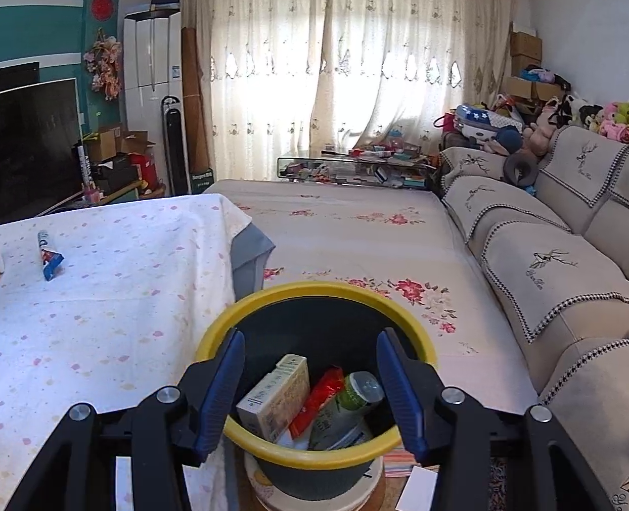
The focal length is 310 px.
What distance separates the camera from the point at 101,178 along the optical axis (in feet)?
5.643

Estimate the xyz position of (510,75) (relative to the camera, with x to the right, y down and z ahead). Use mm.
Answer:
(1757, -1611, 2008)

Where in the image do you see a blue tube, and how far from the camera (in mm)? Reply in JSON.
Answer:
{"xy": [47, 257], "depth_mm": 298}

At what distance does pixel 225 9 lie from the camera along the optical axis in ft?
6.841

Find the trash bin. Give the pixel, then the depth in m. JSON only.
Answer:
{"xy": [262, 305], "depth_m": 0.358}

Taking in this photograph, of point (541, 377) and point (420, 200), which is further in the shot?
point (420, 200)

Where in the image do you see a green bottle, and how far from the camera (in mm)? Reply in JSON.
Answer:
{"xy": [348, 404], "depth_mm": 345}

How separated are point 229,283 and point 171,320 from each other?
13.8cm

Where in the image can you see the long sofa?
(591,257)

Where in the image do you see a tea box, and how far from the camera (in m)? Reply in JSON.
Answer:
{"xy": [275, 396], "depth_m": 0.284}

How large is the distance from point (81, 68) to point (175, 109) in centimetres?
92.6

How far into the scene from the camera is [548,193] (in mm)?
1425

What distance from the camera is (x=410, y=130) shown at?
2.496 meters

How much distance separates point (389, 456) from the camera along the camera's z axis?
68.4cm

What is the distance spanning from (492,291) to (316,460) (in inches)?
47.93

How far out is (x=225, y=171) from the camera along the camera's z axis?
2847 millimetres

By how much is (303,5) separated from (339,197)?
5.846 ft

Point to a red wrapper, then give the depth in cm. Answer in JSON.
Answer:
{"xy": [318, 399], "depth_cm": 35.6}

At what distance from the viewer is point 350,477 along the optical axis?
12.12 inches

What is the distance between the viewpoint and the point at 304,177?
8.208ft

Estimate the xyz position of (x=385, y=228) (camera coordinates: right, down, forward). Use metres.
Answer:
(0.390, -0.151, 1.687)

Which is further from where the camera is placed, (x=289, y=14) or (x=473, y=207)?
(x=289, y=14)

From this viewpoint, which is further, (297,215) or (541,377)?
(297,215)
